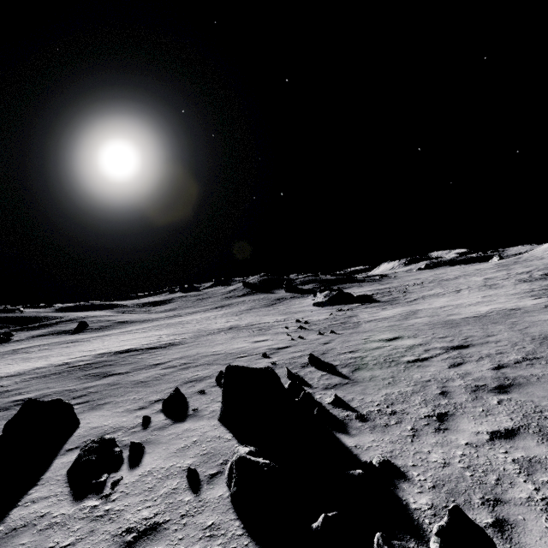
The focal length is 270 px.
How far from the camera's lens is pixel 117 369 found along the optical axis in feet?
48.4

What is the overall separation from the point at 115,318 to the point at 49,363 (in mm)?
41495

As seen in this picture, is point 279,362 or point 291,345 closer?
point 279,362

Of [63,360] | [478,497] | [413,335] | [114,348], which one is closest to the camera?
[478,497]

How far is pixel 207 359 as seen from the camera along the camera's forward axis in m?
14.4

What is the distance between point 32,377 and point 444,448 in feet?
65.8

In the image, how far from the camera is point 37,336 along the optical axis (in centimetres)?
4241

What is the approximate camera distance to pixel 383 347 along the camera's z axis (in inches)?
480

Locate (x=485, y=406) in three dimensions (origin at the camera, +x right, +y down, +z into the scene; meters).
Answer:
(4.72, 2.95, 6.10)

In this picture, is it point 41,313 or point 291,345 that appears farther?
point 41,313

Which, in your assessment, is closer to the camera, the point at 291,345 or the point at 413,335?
the point at 413,335

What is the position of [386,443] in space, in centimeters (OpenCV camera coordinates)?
(214, 321, 521)

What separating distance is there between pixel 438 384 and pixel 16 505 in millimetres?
9479

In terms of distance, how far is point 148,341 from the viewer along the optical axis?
2403 cm

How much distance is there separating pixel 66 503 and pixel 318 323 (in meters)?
18.7

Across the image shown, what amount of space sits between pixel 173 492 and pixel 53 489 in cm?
244

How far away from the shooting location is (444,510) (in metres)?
3.57

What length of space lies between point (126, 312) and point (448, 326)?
80.3 metres

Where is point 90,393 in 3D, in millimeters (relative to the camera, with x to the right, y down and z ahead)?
(-7389, 4806, 11023)

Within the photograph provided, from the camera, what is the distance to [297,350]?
45.0ft

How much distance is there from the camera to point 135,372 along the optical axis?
13.7 metres

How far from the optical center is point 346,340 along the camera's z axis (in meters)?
14.5

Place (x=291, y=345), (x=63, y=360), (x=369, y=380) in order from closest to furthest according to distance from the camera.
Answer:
1. (x=369, y=380)
2. (x=291, y=345)
3. (x=63, y=360)
